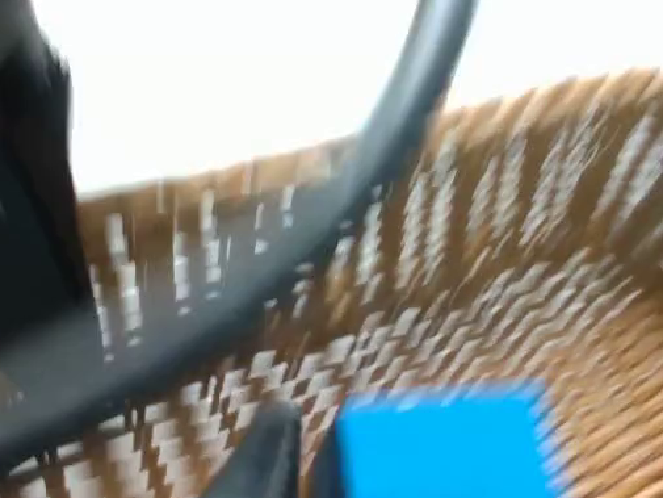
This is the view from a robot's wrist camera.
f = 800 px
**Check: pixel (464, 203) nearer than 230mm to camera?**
no

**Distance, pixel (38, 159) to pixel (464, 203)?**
~213mm

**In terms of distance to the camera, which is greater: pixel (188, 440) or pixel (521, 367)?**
pixel (521, 367)

